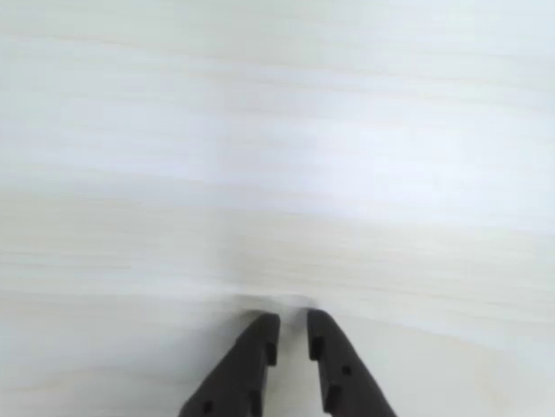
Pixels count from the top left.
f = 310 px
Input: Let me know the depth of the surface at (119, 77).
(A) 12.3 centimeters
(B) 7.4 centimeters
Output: (A)
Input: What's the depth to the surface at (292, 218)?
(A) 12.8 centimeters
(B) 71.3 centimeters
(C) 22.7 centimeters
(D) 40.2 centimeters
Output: (A)
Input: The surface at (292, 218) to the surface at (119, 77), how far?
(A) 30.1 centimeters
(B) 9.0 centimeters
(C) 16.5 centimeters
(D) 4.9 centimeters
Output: (B)
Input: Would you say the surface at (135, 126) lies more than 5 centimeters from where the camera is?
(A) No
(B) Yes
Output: (B)
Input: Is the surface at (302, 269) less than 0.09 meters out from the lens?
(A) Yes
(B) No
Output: (B)
